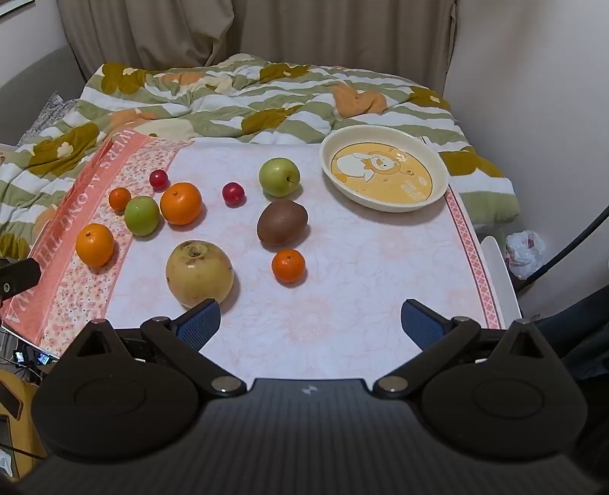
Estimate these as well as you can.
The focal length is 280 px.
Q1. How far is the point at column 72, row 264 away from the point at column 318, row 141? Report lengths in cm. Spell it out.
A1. sixty-eight centimetres

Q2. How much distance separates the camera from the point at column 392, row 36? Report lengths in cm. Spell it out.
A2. one hundred nineteen centimetres

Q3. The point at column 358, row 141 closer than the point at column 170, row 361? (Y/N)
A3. N

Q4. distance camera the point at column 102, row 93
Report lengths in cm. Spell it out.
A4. eighty-seven centimetres

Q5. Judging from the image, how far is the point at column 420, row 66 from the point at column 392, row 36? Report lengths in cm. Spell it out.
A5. twenty-three centimetres

